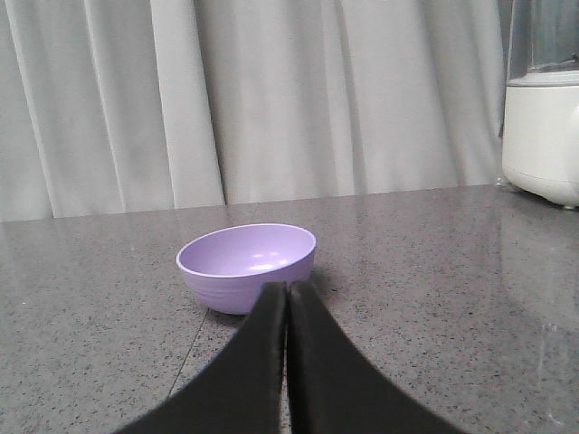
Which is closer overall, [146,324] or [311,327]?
[311,327]

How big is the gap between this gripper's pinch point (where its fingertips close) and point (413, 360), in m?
0.249

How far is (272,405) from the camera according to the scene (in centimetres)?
6.5

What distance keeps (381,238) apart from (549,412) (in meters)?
0.319

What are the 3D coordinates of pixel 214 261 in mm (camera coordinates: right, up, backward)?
(-76, -62, -472)

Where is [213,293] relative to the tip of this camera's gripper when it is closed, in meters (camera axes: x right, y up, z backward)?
(-0.064, -0.047, -0.264)

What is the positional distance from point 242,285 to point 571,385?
24.1cm

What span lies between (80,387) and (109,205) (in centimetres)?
54.8

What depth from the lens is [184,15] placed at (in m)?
0.727

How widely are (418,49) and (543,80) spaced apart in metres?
0.203

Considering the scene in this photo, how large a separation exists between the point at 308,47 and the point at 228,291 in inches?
19.95

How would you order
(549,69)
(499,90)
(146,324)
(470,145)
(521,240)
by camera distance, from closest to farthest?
(146,324) → (521,240) → (549,69) → (499,90) → (470,145)

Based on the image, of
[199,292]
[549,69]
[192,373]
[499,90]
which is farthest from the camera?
[499,90]

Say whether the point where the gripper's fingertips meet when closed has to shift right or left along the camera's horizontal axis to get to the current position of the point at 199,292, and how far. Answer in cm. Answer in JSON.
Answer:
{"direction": "left", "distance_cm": 7.7}

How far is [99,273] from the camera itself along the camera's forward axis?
1.838ft

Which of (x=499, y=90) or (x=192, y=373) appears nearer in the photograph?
(x=192, y=373)

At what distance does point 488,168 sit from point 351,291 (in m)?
0.472

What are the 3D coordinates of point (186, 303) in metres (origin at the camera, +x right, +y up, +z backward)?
(-0.102, -0.102, -0.457)

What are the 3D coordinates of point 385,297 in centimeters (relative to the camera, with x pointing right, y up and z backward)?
(9.4, -9.0, -43.0)

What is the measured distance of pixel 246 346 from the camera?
84 mm

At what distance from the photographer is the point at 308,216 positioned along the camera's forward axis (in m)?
0.702

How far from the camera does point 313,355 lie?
0.266 ft

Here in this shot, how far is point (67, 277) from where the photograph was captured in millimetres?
561

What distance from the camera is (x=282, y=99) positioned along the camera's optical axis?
0.775m

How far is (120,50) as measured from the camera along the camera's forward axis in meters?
0.760

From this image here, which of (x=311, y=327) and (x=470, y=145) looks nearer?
(x=311, y=327)

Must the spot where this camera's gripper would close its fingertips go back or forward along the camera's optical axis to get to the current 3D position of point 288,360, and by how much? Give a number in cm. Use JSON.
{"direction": "back", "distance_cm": 2.0}
